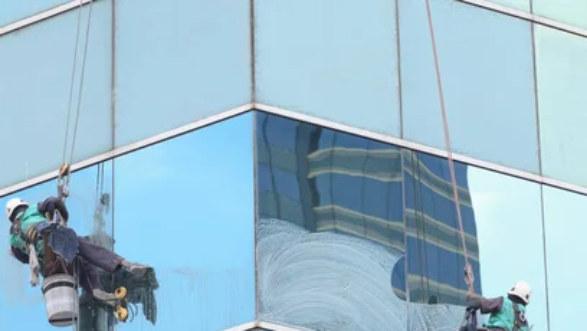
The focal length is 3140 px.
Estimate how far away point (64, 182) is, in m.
33.000
